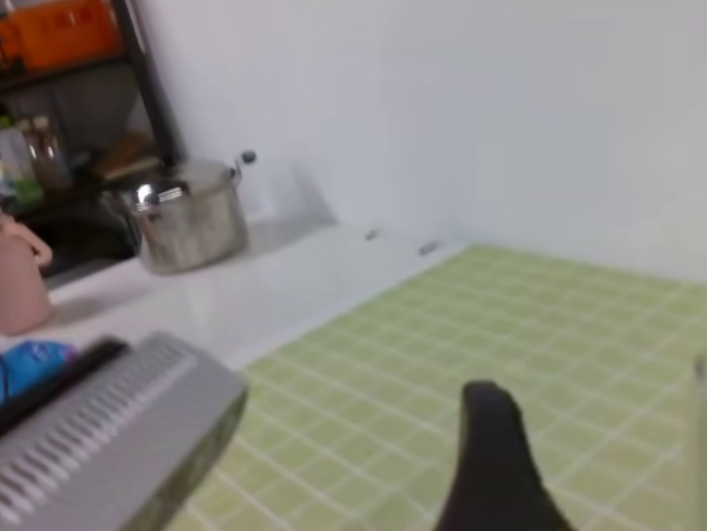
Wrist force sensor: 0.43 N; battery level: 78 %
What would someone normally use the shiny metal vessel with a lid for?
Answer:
Cooking food
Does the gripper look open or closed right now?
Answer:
Open, as far as visible
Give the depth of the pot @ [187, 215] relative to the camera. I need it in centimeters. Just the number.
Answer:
126.4
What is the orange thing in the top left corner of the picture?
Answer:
An orange bin or crate
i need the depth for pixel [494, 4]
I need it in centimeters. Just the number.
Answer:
90.5
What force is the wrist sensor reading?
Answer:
0.43 N
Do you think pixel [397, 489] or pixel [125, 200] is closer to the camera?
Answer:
pixel [397, 489]
